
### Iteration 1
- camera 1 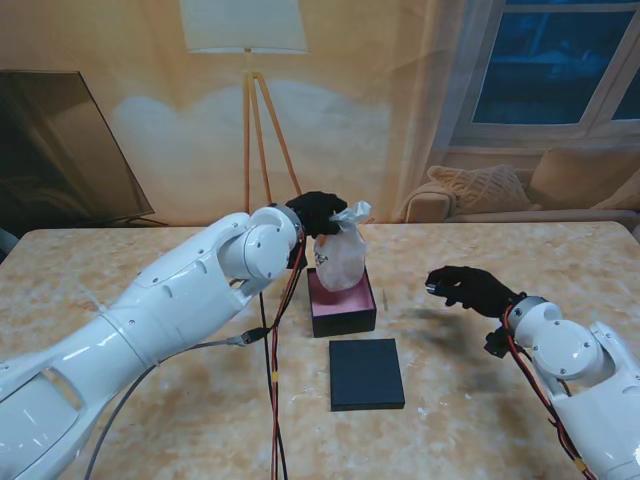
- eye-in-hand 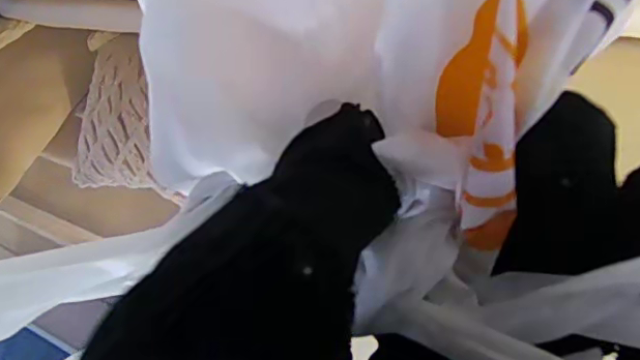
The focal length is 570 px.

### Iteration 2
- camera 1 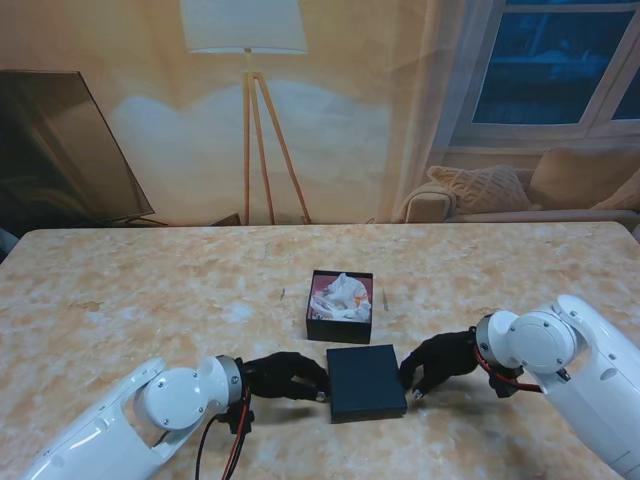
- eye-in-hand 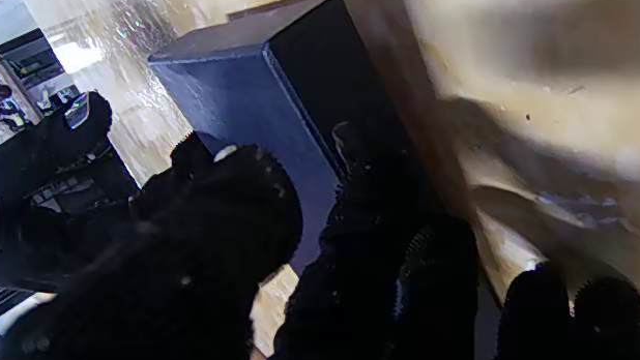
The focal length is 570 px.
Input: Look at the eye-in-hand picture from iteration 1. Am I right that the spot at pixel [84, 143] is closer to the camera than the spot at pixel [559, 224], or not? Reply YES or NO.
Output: NO
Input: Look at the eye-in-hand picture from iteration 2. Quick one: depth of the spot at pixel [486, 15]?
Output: approx. 5.1 inches
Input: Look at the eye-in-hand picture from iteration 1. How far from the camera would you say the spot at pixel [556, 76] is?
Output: approx. 3.9 inches
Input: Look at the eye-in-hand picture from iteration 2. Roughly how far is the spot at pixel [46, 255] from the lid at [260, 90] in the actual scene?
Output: approx. 6.3 inches
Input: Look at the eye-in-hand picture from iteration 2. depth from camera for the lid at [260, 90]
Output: approx. 6.3 inches
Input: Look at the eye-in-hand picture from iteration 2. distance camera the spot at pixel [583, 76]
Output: approx. 4.5 inches
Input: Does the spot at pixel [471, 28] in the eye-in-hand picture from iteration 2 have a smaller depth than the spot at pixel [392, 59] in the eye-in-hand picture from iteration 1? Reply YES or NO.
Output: NO
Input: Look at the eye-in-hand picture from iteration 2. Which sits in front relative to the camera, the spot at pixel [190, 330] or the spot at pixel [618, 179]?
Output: the spot at pixel [190, 330]
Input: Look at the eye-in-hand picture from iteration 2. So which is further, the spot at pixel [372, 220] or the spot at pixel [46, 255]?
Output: the spot at pixel [46, 255]
